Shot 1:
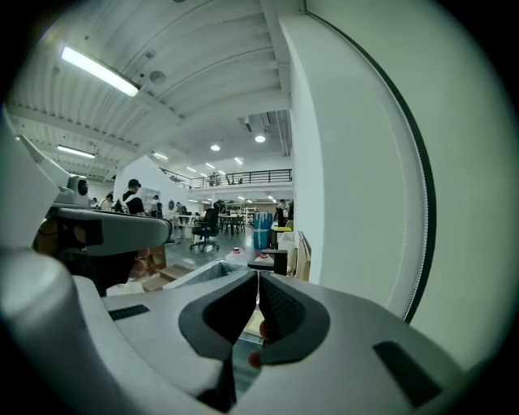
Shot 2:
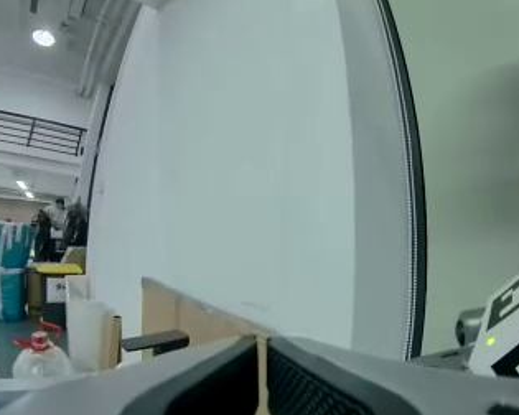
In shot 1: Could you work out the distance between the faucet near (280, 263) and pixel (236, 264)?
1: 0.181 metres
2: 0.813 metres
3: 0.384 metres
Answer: 3
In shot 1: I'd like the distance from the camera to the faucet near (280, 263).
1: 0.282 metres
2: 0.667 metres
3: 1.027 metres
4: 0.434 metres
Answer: 4
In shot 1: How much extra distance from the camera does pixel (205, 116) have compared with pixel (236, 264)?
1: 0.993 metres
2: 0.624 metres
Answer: 1
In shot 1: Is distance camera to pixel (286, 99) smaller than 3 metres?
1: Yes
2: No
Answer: 1
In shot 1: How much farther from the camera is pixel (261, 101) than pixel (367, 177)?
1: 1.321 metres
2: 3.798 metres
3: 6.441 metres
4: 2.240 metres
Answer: 1
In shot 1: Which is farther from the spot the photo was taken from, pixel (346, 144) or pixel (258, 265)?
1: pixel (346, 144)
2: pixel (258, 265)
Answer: 2
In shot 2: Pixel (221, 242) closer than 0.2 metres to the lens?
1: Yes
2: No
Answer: 2
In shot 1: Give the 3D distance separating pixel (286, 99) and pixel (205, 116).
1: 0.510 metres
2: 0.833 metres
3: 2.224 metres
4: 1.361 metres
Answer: 4
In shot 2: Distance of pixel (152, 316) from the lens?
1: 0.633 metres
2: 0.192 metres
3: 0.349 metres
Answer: 1
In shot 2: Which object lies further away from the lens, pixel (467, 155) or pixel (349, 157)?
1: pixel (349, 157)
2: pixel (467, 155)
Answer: 2
